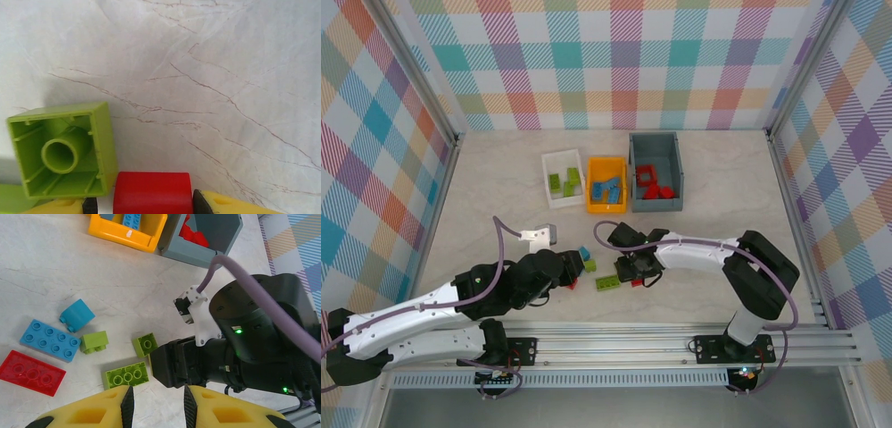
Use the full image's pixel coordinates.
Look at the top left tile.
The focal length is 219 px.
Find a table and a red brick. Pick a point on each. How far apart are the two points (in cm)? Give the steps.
Table: pixel (215, 69), depth ≈ 8.5 cm
Red brick: pixel (153, 205), depth ≈ 8.3 cm
Offset across the image ≈ 5.8 cm
Depth offset = 8.5 - 8.3 = 0.2 cm
Total distance = sqrt(offset across the image^2 + depth offset^2) = sqrt(5.8^2 + 0.2^2) = 5.8 cm
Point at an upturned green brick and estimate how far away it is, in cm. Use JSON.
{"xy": [62, 149], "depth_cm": 8.4}
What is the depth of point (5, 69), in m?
0.094
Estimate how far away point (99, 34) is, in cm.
8.6
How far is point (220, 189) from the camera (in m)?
0.097
